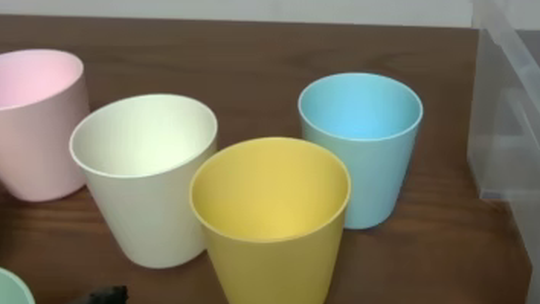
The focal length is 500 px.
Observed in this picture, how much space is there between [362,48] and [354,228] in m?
0.28

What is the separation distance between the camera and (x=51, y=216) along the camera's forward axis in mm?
362

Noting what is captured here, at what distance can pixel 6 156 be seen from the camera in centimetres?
33.5

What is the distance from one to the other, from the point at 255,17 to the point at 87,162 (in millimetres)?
367

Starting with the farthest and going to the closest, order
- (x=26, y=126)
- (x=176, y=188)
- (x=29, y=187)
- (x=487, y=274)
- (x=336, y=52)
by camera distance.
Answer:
(x=336, y=52) > (x=29, y=187) > (x=26, y=126) > (x=487, y=274) > (x=176, y=188)

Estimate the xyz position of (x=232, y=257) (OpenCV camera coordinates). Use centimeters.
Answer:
(-1.6, 4.7, 23.2)

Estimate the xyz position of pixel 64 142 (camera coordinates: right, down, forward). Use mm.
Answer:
(-128, -6, 343)

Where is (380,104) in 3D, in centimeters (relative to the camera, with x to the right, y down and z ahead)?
(7.5, -3.2, 32.8)

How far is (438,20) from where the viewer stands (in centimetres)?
57.3

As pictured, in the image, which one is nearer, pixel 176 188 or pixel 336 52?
pixel 176 188

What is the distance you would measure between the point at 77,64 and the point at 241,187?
0.496 feet

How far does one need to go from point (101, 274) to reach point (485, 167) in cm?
26.3

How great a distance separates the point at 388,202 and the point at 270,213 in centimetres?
8.1

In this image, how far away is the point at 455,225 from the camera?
0.33m

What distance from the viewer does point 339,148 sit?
27.6 cm

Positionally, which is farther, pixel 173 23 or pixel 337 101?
pixel 173 23

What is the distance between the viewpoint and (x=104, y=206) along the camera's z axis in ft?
0.94

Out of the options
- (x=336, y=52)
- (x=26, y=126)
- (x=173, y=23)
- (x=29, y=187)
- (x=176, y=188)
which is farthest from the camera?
(x=173, y=23)

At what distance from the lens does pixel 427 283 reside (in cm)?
29.1

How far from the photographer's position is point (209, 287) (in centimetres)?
30.5

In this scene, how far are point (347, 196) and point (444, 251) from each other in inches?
4.60

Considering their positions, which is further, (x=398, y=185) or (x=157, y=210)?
(x=398, y=185)

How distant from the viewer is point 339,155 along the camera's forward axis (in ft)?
0.92
